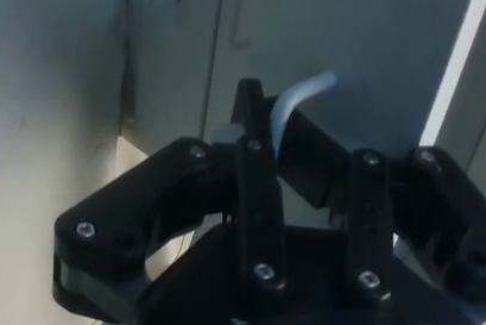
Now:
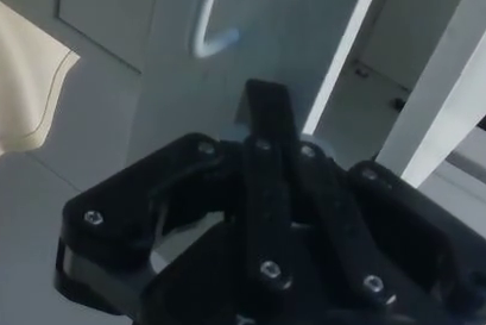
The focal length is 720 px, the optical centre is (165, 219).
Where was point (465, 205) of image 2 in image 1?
out of view
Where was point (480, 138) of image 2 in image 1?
out of view
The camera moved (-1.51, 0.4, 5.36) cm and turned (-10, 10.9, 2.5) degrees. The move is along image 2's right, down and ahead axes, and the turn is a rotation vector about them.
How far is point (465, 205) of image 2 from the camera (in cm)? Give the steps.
In image 1: out of view, so can't triangulate
Estimated depth ≈ 120.5 cm
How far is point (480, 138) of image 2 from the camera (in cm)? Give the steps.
In image 1: out of view, so can't triangulate
Estimated depth ≈ 161.9 cm
